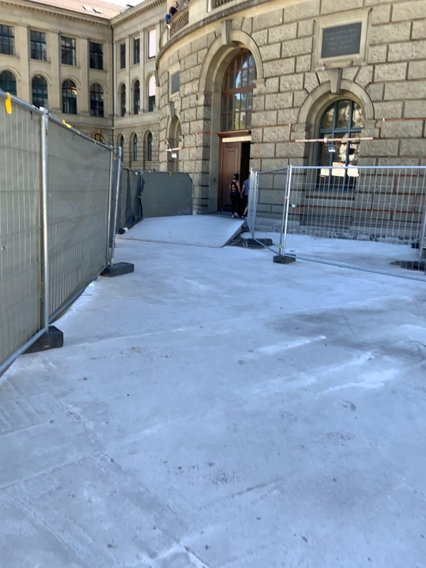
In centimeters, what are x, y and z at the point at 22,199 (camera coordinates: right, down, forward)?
(-142, -61, 351)

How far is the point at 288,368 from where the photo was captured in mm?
3963

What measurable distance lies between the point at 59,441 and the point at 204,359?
163cm

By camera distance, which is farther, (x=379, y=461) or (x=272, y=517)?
(x=379, y=461)

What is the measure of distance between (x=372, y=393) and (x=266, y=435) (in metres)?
1.14

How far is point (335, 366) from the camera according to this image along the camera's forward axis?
4070 mm

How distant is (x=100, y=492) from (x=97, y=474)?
14cm

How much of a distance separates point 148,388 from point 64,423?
2.36ft

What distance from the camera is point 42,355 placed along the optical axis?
3900mm

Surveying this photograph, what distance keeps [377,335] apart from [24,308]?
344cm

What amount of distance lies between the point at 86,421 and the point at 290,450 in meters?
1.22

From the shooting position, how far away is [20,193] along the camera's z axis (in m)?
3.45

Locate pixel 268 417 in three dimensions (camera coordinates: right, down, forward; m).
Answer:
(0.35, 0.87, 3.07)

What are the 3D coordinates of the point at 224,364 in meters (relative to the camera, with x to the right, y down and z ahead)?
(0.09, 0.68, 3.98)

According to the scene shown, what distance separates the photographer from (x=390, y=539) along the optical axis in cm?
202

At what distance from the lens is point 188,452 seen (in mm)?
2602

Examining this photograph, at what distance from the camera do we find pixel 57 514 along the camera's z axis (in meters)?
2.05

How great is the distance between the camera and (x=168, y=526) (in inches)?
79.8

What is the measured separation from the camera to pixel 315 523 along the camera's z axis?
6.86ft
